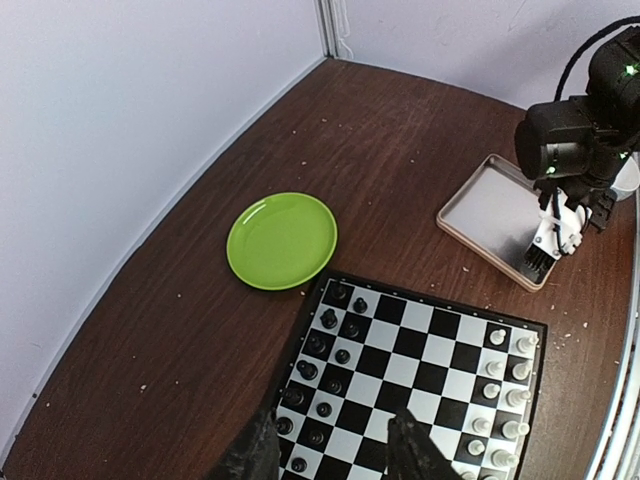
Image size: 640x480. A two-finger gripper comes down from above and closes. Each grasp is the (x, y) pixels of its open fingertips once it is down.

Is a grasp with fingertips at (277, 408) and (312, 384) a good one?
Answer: Yes

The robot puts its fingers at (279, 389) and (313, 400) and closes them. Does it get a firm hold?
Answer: Yes

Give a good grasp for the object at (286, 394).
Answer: [[288, 413], [303, 382]]

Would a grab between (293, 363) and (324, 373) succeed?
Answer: Yes

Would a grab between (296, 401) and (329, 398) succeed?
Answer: No

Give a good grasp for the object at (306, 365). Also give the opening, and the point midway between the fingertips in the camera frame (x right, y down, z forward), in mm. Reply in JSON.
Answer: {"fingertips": [[294, 372], [321, 366]], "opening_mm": 29, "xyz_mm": [-22, 127, 345]}

